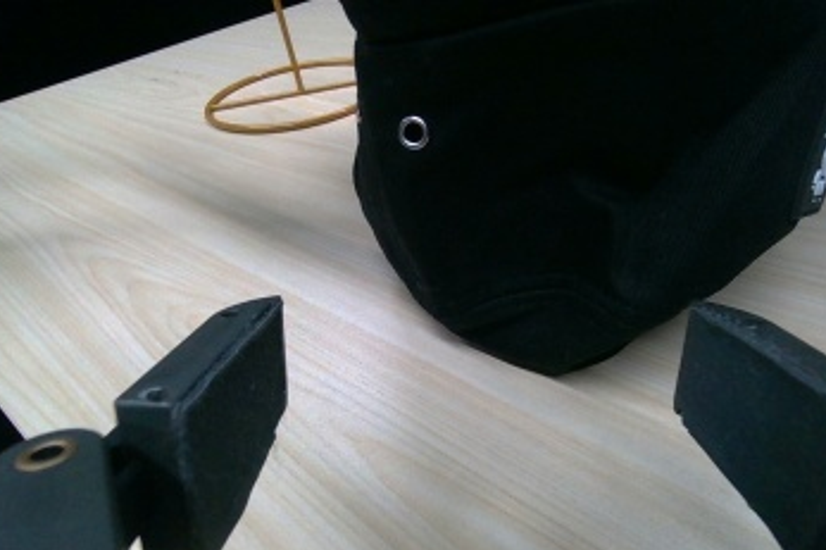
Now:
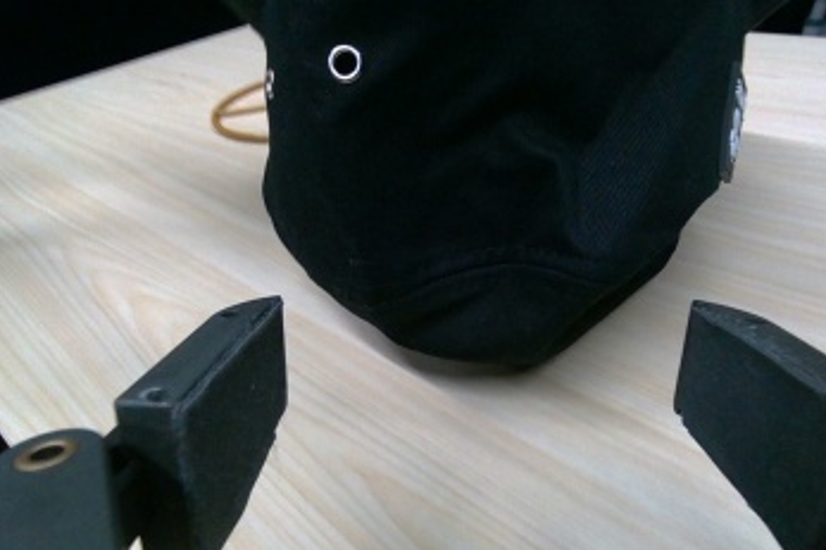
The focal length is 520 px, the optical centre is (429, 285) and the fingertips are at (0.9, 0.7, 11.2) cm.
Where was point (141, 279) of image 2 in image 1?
[136, 265]
